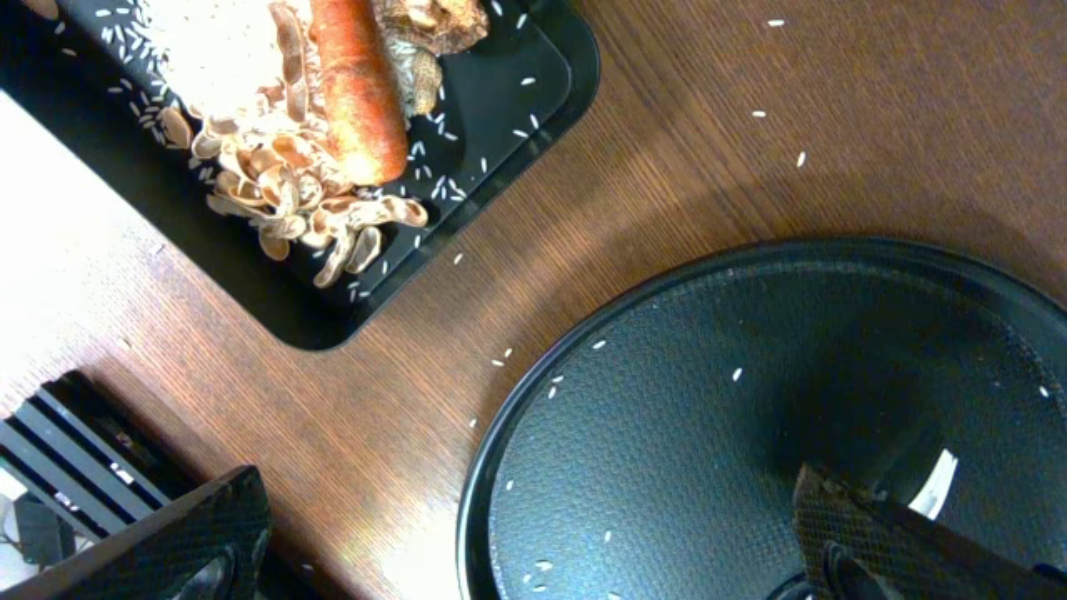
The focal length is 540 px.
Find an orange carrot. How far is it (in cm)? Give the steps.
Pixel: (364, 114)
Edge pixels: (325, 95), (394, 84)
Size in the image = sqrt((394 - 325)^2 + (95 - 84)^2) = 70 px
True size ≈ 2.8 cm
Distance = focal length * true size / size in the image = 540 * 2.8 / 70 = 21.6 cm
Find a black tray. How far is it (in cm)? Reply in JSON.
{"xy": [57, 82], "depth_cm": 25.1}
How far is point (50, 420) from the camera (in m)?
0.291
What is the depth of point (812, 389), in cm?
28.1
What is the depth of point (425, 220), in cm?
26.3
